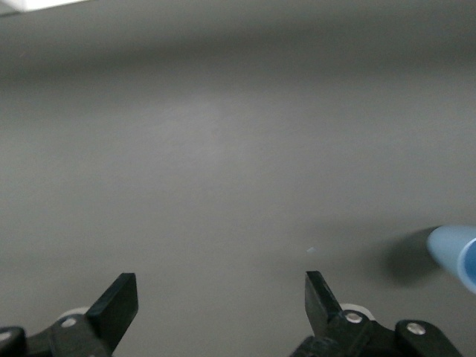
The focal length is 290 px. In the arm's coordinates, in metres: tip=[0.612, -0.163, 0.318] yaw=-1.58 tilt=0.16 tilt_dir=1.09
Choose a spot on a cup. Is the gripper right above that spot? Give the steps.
Cup: pixel (455, 253)
Going straight down, the gripper lands at: (262, 215)
Gap right in the picture ≈ 0.250 m
Gap up in the picture ≈ -0.037 m
Picture right, in the arm's axes = (cos(yaw), sin(yaw)) = (cos(-1.58), sin(-1.58)) = (-0.009, -1.000)
Picture up, in the arm's axes = (-sin(yaw), cos(yaw)) = (1.000, -0.009)
Move = gap right × picture right + gap up × picture up = 0.250 × (-0.009, -1.000) + (-0.037) × (1.000, -0.009) = (-0.039, -0.250) m
New position = tip + move = (0.612, -0.163) + (-0.039, -0.250) = (0.573, -0.413) m
Distance to move = √((-0.039)² + (-0.250)²) = 0.253 m
Lined up (within 0.02 m)? 0.253 ≥ 0.02, so no
